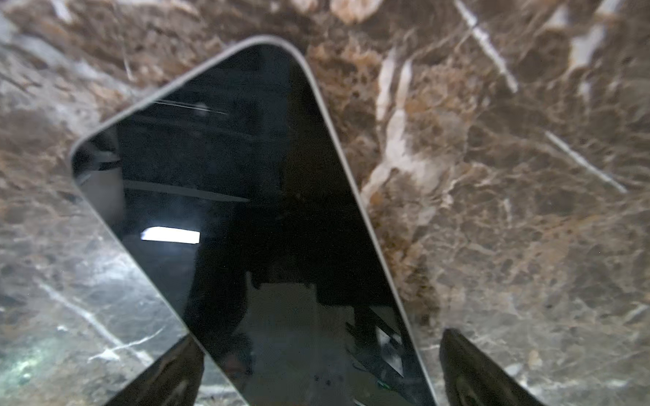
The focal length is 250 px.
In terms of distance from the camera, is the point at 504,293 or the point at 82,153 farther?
the point at 504,293

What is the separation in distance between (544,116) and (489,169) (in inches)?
0.82

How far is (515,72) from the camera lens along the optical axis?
0.071 metres

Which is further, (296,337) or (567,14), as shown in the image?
(296,337)

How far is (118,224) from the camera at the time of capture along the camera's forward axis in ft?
0.255

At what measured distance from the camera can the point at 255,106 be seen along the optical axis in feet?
0.228

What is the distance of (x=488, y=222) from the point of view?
8.6 centimetres

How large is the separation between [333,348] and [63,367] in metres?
0.106

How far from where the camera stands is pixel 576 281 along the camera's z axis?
96 mm

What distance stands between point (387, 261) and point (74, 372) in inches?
5.10

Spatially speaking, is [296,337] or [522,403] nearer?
[522,403]

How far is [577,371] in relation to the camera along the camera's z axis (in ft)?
0.368

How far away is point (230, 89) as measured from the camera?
0.068 metres

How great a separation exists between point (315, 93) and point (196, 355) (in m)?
0.095

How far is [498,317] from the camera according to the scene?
0.099m

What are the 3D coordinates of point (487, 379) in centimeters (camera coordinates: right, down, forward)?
(4.5, 4.6, 6.8)

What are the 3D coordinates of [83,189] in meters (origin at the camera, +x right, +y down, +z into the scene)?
(-0.073, -0.004, 0.074)

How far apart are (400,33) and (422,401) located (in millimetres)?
138

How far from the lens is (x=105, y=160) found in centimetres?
7.1

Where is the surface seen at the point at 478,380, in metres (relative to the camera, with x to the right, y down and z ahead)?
(0.044, 0.048, 0.071)

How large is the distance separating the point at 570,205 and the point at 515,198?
0.068ft
